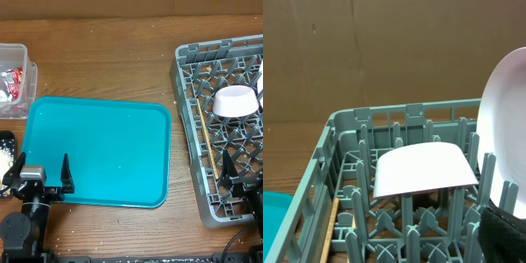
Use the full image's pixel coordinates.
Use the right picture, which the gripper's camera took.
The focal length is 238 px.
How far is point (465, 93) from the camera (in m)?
0.570
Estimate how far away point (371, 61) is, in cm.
57.7
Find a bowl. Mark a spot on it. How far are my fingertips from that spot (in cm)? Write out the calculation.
Where the fingertips would meet: pixel (365, 217), depth ≈ 9.5 cm
Bowl: pixel (422, 168), depth ≈ 24.0 cm
Ahead = object depth - fingertip depth = 24.0 - 9.5 = 14.5 cm
Right of the fingertips ≈ 5.7 cm
Down from the fingertips ≈ 0.4 cm
Distance = sqrt(ahead^2 + right^2 + down^2) = sqrt(14.5^2 + 5.7^2 + 0.4^2) = 15.6 cm
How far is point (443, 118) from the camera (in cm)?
45.4
